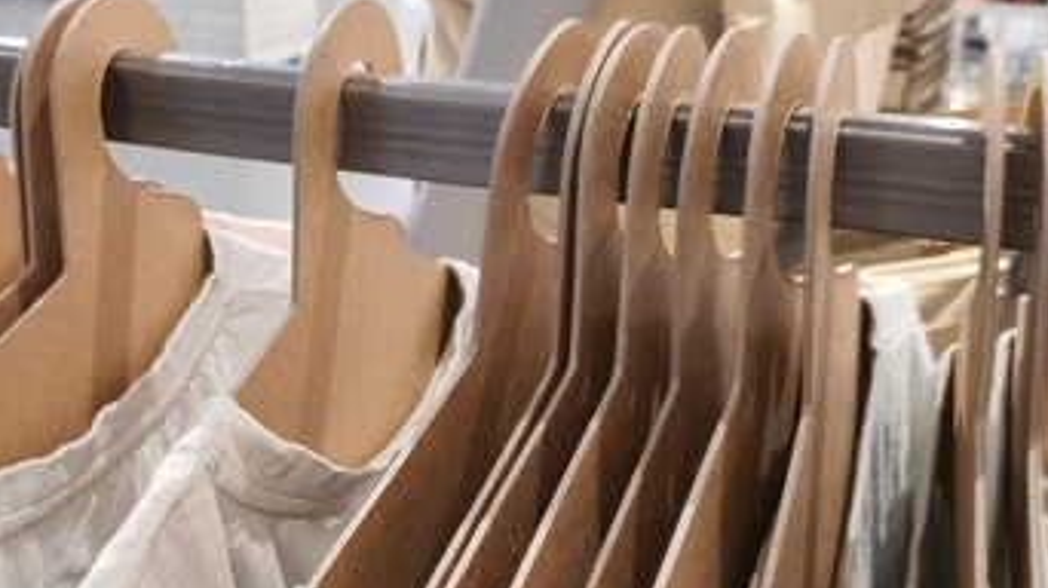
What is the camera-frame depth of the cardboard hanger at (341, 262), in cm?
76.3
